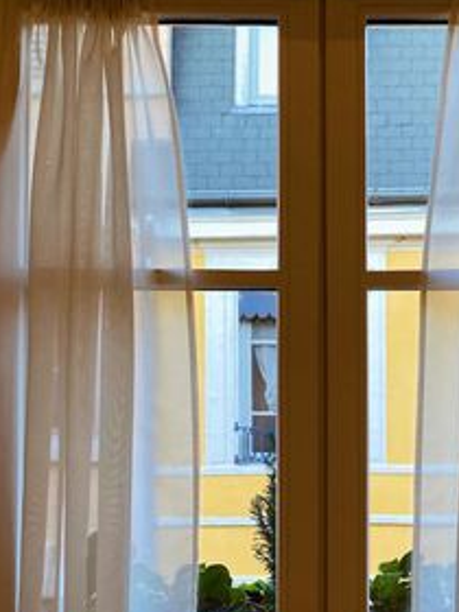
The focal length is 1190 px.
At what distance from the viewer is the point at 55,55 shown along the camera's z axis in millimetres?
2114

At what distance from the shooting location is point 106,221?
6.76ft

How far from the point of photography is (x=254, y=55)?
2.17 meters

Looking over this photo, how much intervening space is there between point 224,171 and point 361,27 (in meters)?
0.35

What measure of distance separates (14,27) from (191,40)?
1.00ft

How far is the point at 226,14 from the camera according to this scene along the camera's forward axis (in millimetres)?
2156

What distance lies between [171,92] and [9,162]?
303 mm

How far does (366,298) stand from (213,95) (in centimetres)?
45

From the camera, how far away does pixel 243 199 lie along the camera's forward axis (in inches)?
83.7

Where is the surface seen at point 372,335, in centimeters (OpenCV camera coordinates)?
(25, 5, 209)

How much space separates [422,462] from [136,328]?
54cm

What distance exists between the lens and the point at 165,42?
218 centimetres

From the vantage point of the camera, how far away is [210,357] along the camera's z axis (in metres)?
2.11

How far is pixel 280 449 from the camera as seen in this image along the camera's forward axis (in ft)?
6.74

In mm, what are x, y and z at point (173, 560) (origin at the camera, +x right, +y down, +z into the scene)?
(-95, 431, 2003)

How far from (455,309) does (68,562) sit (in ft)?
2.54

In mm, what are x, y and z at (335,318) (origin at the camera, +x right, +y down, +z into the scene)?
(185, 21, 2077)

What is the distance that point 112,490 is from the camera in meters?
1.99
